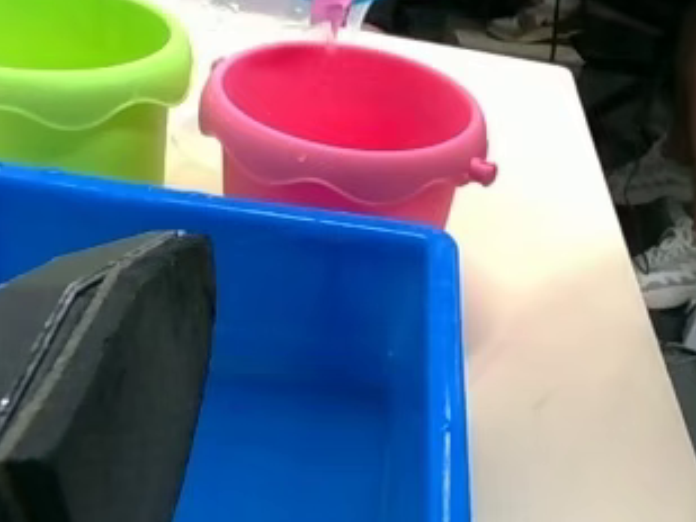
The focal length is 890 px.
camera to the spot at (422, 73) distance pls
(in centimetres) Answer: It's roughly 40.2cm from the lens.
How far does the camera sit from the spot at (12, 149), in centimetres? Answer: About 35.0cm.
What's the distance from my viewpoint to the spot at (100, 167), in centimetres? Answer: It's about 36.8cm away.
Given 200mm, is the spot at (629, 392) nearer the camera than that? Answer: No
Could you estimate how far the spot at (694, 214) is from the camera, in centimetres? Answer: Close to 158.3cm.
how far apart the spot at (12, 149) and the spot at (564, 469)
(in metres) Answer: I'd say 0.242m.
